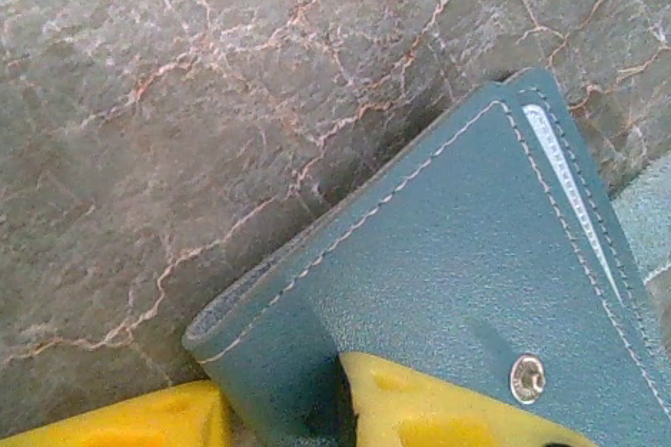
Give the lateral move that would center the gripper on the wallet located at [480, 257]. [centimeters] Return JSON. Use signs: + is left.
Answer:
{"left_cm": -3.5}
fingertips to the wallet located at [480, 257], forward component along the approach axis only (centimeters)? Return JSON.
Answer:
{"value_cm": 1.3}
